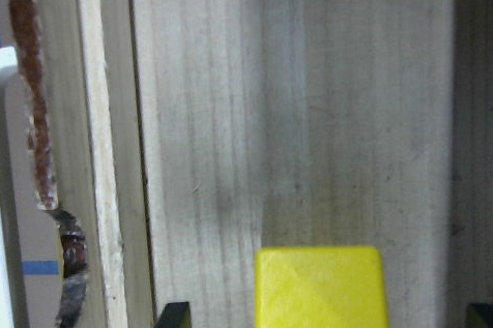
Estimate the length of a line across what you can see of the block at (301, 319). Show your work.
Physical size: about 4.3 cm
Opposite edges: (255, 319), (387, 319)
Apparent size = 387 - 255 = 132 px
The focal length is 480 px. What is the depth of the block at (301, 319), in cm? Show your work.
Depth = focal length * physical size / apparent size = 480 * 4.3 / 132 = 15.6 cm
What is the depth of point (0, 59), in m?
0.18
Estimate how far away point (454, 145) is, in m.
0.23
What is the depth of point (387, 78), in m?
0.22
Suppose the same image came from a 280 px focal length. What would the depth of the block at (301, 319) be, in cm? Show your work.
Depth = focal length * physical size / apparent size = 280 * 4.3 / 132 = 9.1 cm
